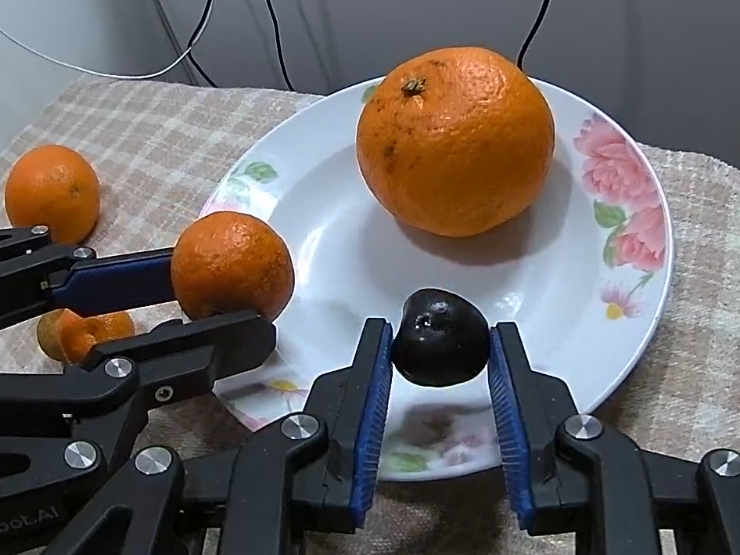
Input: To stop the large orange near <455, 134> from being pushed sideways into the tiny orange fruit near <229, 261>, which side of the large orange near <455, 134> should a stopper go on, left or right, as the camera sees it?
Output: Left.
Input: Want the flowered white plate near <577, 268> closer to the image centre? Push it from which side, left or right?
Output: Right.
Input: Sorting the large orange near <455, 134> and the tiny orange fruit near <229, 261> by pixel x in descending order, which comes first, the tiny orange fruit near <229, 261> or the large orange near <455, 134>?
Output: The large orange.
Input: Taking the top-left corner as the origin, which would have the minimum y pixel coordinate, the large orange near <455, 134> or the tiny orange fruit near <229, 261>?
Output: The large orange.
